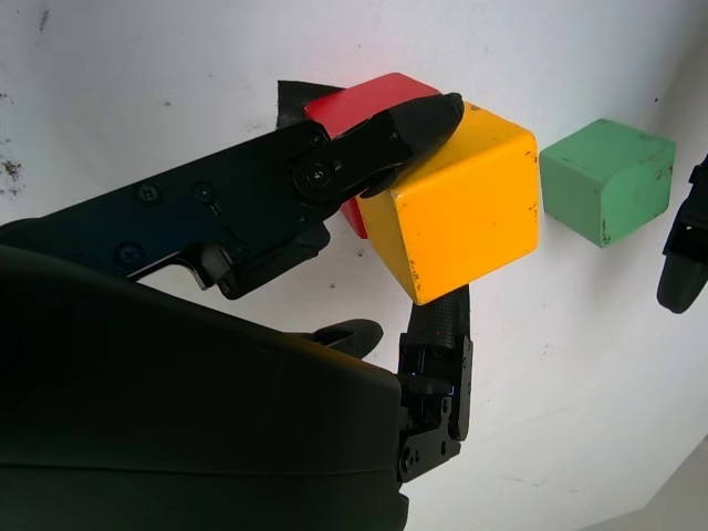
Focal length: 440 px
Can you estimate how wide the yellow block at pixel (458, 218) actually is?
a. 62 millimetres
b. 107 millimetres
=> a
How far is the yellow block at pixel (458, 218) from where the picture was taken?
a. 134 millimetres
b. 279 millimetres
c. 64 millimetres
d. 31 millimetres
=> a
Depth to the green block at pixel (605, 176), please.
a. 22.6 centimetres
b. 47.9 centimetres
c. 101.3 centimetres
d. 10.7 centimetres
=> a
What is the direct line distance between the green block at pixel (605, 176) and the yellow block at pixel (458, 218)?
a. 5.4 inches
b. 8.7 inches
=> a
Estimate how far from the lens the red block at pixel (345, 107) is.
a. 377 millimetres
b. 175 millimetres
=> b
